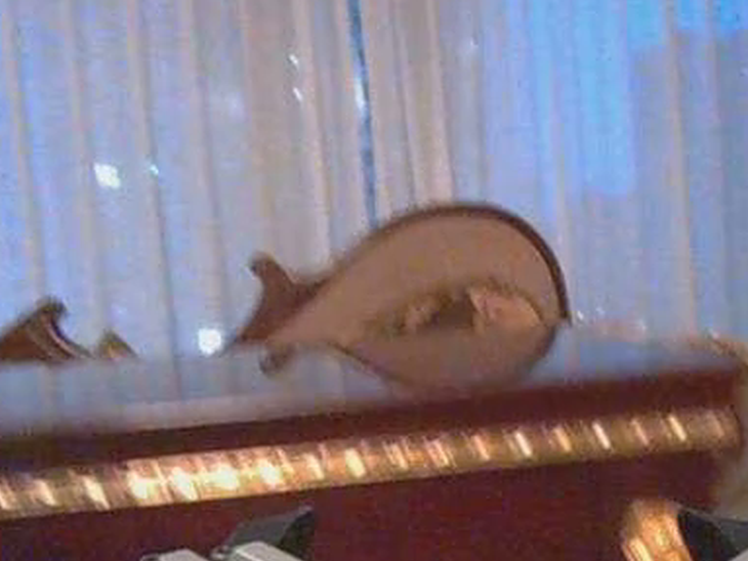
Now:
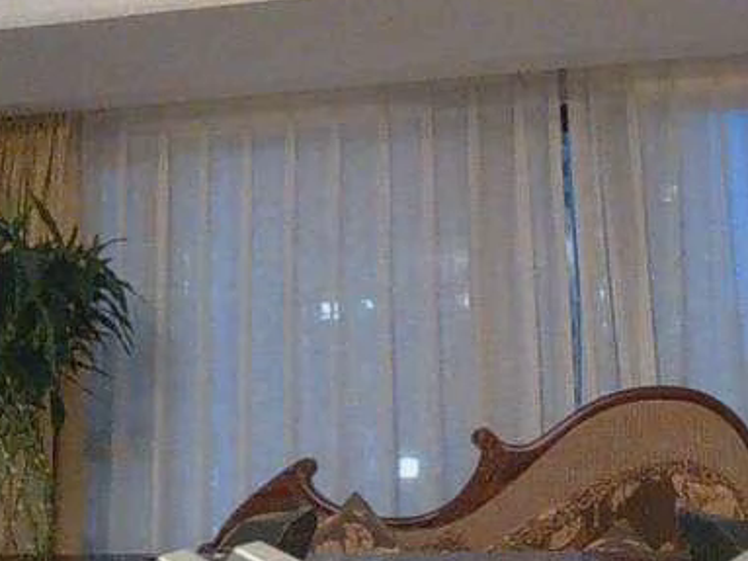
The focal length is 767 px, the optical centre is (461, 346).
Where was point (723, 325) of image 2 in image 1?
[520, 147]
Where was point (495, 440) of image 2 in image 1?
[277, 271]
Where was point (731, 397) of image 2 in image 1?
[530, 214]
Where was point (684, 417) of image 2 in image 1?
[484, 236]
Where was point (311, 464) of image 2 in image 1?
[57, 308]
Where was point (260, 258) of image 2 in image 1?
out of view
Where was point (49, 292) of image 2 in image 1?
out of view
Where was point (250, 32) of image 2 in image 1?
out of view
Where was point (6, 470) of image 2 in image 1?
out of view
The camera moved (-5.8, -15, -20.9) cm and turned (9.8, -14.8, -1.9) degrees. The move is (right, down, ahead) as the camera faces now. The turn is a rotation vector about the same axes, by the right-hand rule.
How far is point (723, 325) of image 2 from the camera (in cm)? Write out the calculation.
In image 1: (520, 147)
Lens distortion: small
Without the rotation = (520, 147) rotated by (-9.8, 14.8, 1.9) degrees = (728, 281)
Disparity in y = 281 - 325 = -44 px
Pixels from centre = 281 - 346 = -65 px
Depth = (focal length * move down - pixels from centre * move ahead) / disparity = (767 * (-15) - (-65) * (-20.9)) / (-44) = (-11505 - 1358.5) / (-44) = -12863.5 / (-44) = 292.4 cm
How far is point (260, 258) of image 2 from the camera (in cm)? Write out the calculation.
In image 1: out of view, so can't triangulate
Depth by eye ~ 317.0 cm
